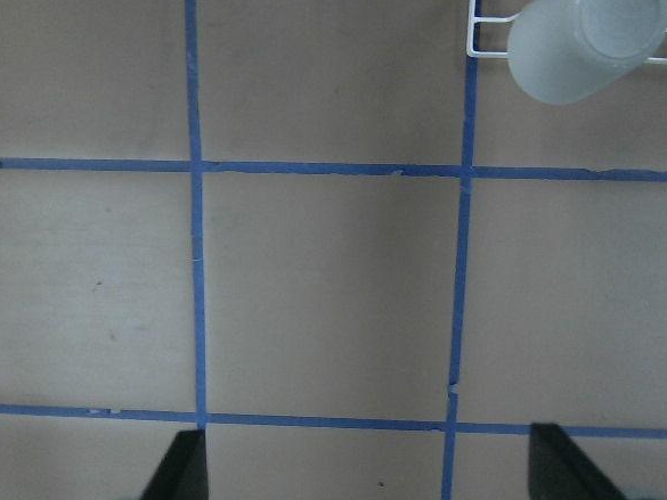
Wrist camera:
Estimate depth: point (593, 253).
About 47.3 cm

Estimate how far from the lens point (15, 29) is.
About 45.2 cm

Where along the depth axis is point (368, 404), counting from the camera?
About 50.2 cm

Need depth of point (383, 70) from the camera.
About 45.1 cm

How far is point (568, 271) from where the picture was taken?
About 47.6 cm

